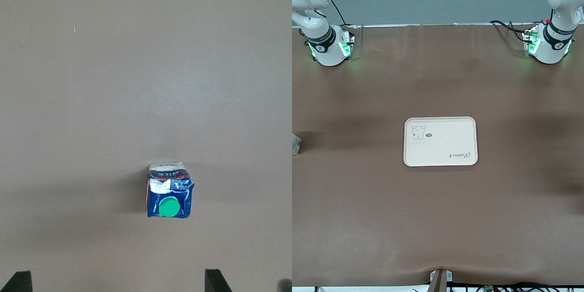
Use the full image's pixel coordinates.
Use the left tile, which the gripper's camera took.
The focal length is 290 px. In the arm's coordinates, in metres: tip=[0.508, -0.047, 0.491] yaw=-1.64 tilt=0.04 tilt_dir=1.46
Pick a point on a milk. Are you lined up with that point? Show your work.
Milk: at (168, 192)
Spot straight below the gripper: (139, 169)
Gap right in the picture: about 0.050 m
Gap up in the picture: about -0.013 m
Picture right, in the arm's axes = (cos(yaw), sin(yaw)) = (cos(-1.64), sin(-1.64)) = (-0.069, -0.998)
Picture up, in the arm's axes = (-sin(yaw), cos(yaw)) = (0.998, -0.069)
Move = gap right * picture right + gap up * picture up = 0.050 * (-0.069, -0.998) + (-0.013) * (0.998, -0.069) = (-0.016, -0.049) m
Target = tip + move = (0.508, -0.047) + (-0.016, -0.049) = (0.492, -0.096) m
Distance to move = sqrt((-0.016)^2 + (-0.049)^2) = 0.052 m
Lined up (within 0.02 m)? 0.052 >= 0.02, so no
